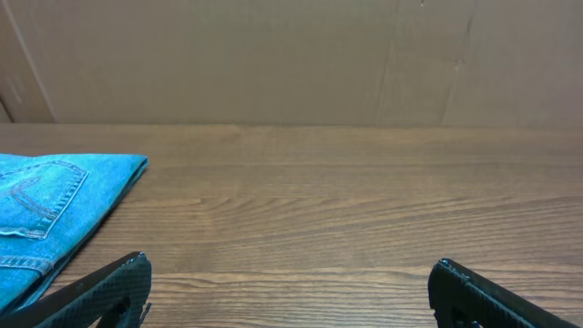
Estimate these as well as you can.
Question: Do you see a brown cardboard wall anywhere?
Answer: Yes

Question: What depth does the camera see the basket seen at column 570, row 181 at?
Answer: Basket not visible

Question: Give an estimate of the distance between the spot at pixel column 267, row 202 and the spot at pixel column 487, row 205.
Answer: Roughly 30 centimetres

